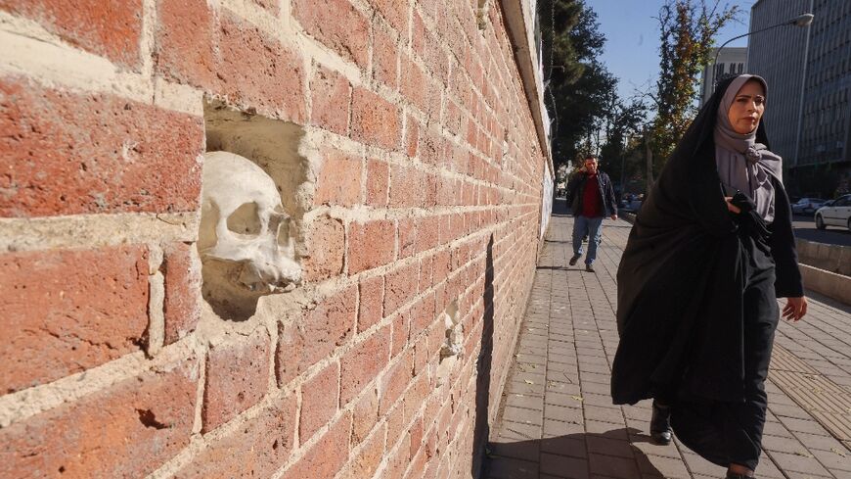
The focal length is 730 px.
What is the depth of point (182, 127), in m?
0.905
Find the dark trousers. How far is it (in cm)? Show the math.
Pixel: (745, 416)
Endpoints: (716, 463), (763, 244)
Apparent span = sqrt((763 - 716)**2 + (463 - 244)**2) = 224 px
Physical span ~ 86.5 cm
Depth = focal length * physical span / apparent span = 730 * 86.5 / 224 = 281.9 cm
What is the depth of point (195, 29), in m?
0.902
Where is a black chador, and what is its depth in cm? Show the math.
Pixel: (702, 299)
Endpoints: (702, 455), (723, 81)
Apparent span = sqrt((723 - 702)**2 + (455 - 81)**2) = 375 px
Physical span ~ 150.3 cm
Depth = focal length * physical span / apparent span = 730 * 150.3 / 375 = 292.6 cm
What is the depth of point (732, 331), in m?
2.744
